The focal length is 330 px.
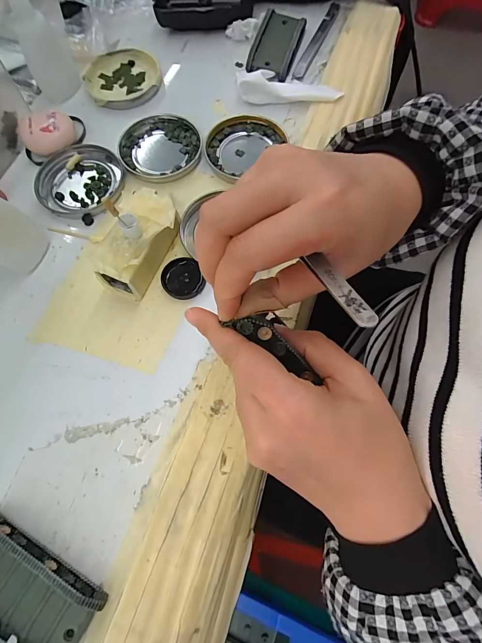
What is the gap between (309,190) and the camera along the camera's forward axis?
0.449 ft

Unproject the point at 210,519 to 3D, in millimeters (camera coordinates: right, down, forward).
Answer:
(-20, 127, 210)

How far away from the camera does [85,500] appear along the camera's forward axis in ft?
0.724

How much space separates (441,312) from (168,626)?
0.807ft

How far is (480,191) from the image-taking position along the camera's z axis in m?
0.172

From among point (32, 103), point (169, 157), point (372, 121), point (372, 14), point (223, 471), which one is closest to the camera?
point (372, 121)

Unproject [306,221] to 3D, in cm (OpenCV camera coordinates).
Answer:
(2.7, -4.1, 13.5)

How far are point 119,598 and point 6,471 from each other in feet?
0.371

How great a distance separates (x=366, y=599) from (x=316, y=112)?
0.381m

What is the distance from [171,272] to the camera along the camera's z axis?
0.273 meters

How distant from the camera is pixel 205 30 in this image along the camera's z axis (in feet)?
1.258

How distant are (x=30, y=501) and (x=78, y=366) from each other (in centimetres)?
9.4

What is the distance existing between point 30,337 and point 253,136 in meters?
0.276

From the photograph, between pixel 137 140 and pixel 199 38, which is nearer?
pixel 137 140

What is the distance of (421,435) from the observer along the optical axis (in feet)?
0.570

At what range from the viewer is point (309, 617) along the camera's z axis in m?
0.378

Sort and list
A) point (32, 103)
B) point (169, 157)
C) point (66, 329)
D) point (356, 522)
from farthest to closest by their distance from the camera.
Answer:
1. point (32, 103)
2. point (169, 157)
3. point (66, 329)
4. point (356, 522)

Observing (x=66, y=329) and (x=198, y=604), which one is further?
(x=66, y=329)

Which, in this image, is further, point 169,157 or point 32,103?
point 32,103

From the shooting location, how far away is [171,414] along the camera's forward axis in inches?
9.36

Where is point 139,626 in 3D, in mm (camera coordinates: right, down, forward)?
(-59, 178, 191)

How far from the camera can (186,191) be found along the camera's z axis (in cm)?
30.8

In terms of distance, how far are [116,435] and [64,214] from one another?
20.3cm
